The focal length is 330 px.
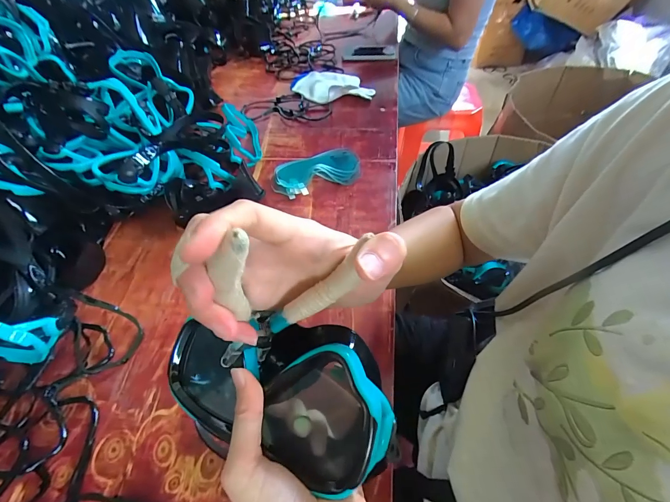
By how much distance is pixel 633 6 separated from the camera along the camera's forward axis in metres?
1.763

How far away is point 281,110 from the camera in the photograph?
767mm

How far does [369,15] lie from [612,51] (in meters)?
1.496

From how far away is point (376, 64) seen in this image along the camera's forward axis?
916 mm

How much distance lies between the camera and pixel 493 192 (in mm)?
322

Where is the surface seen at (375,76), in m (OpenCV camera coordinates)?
(0.114, -0.487, 0.911)

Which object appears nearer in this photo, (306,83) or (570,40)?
(306,83)

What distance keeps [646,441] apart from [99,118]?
66.8cm

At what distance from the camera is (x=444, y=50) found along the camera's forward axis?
994 mm

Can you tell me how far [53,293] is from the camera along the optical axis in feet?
1.295

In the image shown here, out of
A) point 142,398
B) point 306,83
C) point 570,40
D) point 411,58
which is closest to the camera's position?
point 142,398

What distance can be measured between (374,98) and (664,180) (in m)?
0.686

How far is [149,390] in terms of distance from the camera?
38.3 cm

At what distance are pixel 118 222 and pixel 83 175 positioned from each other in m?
0.088

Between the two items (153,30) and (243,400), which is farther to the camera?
(153,30)

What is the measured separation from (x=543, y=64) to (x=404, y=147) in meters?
1.377

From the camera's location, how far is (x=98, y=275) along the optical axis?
0.491m

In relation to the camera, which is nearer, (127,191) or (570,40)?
(127,191)

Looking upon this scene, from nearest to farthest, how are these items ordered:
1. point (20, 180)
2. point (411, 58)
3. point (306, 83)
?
point (20, 180) < point (306, 83) < point (411, 58)

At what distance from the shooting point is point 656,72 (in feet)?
5.240

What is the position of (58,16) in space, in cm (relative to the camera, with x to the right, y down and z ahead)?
(-61.2, -51.9, 72.4)

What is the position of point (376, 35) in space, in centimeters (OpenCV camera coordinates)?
(14.1, -72.5, 109.8)

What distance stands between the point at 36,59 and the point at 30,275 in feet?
1.453
